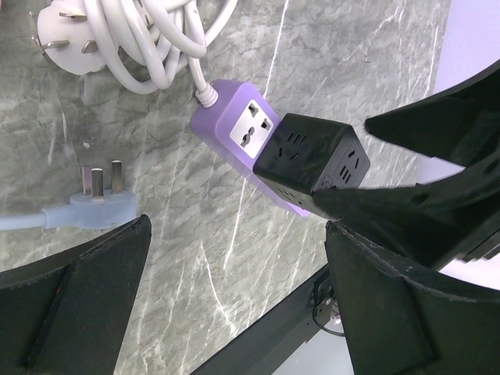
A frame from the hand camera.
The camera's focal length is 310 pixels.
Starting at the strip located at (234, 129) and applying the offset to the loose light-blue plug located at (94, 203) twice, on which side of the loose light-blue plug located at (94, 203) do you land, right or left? left
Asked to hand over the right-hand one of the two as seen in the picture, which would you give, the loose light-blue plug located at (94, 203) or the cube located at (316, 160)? the cube
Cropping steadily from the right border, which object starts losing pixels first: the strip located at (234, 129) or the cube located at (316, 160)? the cube
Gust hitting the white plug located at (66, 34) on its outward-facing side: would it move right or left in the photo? right
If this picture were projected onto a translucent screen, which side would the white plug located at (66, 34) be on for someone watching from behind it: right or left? right
